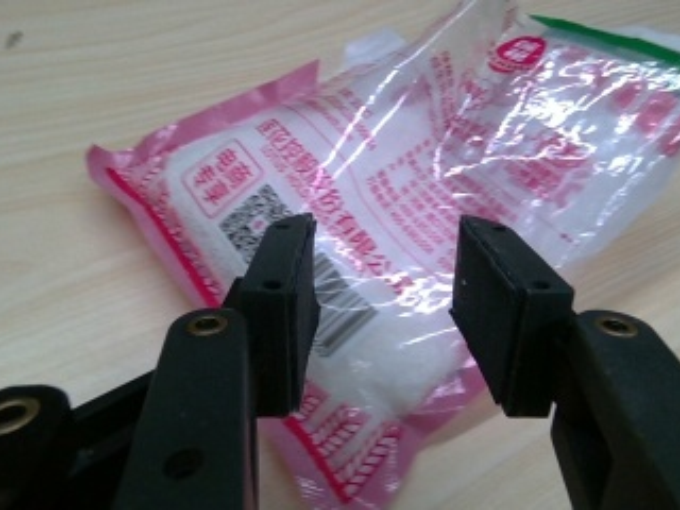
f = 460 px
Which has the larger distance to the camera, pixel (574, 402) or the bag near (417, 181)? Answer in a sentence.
The more distant is the bag near (417, 181).
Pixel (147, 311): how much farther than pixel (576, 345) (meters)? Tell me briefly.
Roughly 0.093 m.
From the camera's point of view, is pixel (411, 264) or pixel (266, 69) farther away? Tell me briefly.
Pixel (266, 69).
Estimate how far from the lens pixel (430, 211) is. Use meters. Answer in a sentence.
The camera is 0.166 m from pixel (430, 211).
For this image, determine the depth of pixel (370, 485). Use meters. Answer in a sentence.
Its depth is about 0.133 m.
